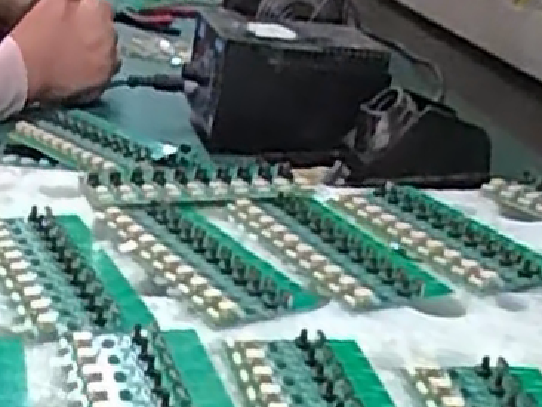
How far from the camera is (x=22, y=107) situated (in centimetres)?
83.0

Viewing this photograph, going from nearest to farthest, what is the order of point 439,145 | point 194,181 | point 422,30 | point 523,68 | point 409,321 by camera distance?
point 409,321 < point 194,181 < point 439,145 < point 523,68 < point 422,30

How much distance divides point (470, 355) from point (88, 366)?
171 millimetres

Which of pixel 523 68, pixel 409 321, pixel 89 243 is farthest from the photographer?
pixel 523 68

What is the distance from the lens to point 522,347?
0.488 metres

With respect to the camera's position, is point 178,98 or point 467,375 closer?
point 467,375

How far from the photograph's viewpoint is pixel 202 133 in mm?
854

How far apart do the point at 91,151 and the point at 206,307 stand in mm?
268

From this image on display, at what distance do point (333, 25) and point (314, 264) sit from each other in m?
0.414

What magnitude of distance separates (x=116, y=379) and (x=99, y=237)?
159 mm

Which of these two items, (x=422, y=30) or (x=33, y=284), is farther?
(x=422, y=30)

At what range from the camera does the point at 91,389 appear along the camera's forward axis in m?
0.406

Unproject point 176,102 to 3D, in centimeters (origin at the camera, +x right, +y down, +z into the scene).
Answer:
(-8.1, -8.6, 87.4)

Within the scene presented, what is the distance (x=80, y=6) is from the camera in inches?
35.11

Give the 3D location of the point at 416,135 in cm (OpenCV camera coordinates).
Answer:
(10.1, -4.7, 72.4)

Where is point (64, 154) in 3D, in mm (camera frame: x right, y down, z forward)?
(-150, -36, 734)

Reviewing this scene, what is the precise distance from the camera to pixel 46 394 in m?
0.409

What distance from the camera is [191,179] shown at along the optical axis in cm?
64.3

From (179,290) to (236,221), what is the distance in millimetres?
101

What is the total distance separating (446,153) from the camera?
733 millimetres

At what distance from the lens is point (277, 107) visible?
80.7cm

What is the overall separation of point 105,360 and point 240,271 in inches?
4.70

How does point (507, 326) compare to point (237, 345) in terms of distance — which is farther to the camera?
point (507, 326)
